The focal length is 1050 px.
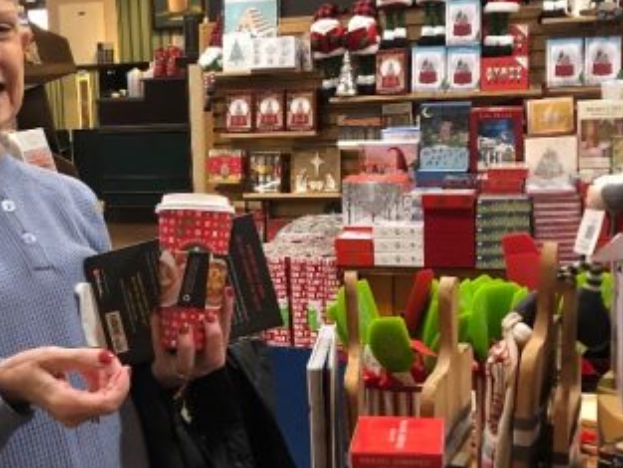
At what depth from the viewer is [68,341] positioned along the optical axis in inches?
55.8

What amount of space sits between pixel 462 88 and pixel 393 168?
747 mm

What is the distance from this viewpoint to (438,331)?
6.05 ft

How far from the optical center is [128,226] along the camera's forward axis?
7882mm

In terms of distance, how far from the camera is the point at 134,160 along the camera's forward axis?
7860 millimetres

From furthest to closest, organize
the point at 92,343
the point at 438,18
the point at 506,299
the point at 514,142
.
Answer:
1. the point at 438,18
2. the point at 514,142
3. the point at 506,299
4. the point at 92,343

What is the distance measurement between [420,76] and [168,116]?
2756mm

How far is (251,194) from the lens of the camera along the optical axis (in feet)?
20.0

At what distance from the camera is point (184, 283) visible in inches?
55.7

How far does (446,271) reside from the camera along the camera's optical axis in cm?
446

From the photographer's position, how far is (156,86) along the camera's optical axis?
24.9ft

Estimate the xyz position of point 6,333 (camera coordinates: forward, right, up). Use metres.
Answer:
(1.33, -0.40, -0.13)

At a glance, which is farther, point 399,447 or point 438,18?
point 438,18

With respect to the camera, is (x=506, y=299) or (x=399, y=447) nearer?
(x=399, y=447)

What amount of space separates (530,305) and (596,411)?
22 centimetres

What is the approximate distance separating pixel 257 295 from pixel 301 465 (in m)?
1.92

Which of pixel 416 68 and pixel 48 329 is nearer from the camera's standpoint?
pixel 48 329

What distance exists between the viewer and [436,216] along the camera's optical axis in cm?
434

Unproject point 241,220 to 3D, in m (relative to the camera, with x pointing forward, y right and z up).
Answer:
(1.49, -0.10, 0.02)

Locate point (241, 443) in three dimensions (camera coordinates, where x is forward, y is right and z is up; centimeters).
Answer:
(161, -11, -32)

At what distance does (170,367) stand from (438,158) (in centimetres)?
316

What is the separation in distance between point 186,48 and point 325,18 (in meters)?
5.16

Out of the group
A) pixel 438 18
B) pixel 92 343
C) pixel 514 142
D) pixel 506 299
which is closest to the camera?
pixel 92 343
